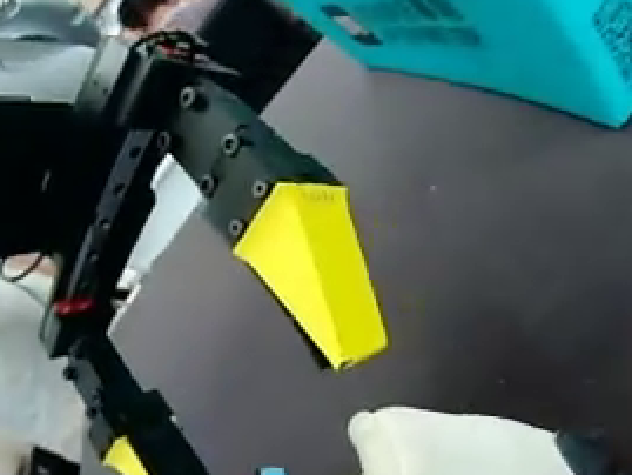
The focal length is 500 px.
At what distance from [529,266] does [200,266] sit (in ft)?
1.48

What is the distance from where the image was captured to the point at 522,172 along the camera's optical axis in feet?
0.89

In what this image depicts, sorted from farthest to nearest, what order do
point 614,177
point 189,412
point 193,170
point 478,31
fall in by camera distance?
point 189,412 > point 478,31 > point 614,177 > point 193,170

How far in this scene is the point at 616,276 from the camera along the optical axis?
190 mm

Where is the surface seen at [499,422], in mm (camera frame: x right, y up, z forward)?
(42, -39, 100)

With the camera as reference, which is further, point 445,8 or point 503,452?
point 445,8

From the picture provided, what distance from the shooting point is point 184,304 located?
22.77 inches

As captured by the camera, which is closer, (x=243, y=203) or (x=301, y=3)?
(x=243, y=203)

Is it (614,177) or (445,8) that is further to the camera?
(445,8)

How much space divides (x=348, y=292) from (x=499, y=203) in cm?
19.4

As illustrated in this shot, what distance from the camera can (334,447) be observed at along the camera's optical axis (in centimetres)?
26.1

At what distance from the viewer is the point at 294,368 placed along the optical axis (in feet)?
1.10

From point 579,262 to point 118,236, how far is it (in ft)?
0.65

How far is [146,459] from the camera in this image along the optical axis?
0.14 m

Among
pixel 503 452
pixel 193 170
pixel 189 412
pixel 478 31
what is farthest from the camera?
pixel 189 412

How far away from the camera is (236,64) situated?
1.58 metres

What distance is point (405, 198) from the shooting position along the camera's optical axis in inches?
13.57

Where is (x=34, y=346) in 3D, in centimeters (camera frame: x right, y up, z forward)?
(-54.5, -18.9, 83.2)

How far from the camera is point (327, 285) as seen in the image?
103 mm

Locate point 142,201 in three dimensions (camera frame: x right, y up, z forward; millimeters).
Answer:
(-60, 15, 166)

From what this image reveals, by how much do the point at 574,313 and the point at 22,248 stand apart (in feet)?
0.74

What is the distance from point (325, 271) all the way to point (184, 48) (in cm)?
7.8

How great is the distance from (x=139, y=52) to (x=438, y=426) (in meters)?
0.12
